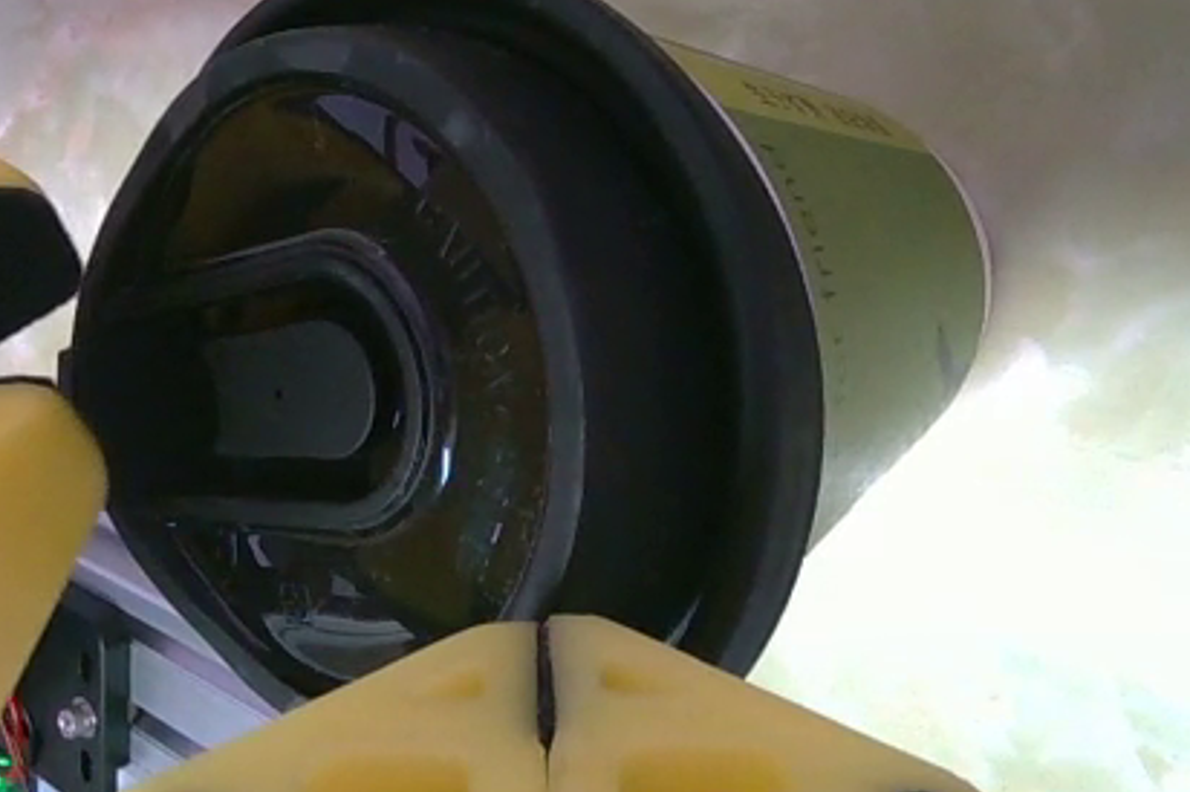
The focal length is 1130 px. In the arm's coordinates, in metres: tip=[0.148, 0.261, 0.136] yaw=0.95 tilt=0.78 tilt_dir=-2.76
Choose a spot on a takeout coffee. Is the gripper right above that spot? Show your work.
Takeout coffee: pixel (544, 322)
Where the gripper would land: (1017, 416)
Error right in the image ~ 0.001 m
Error up in the image ~ 0.029 m
Image right, in the arm's axes = (cos(yaw), sin(yaw)) = (cos(0.95), sin(0.95)) = (0.582, 0.813)
Image up, in the arm's axes = (-sin(yaw), cos(yaw)) = (-0.813, 0.582)
Move = error right * image right + error up * image up = 0.001 * (0.582, 0.813) + 0.029 * (-0.813, 0.582) = (-0.023, 0.018) m
Target = tip + move = (0.148, 0.261) + (-0.023, 0.018) = (0.125, 0.279) m
Length of the move = sqrt((-0.023)**2 + 0.018**2) = 0.029 m
Lined up (within 0.02 m)? 0.029 >= 0.02, so no
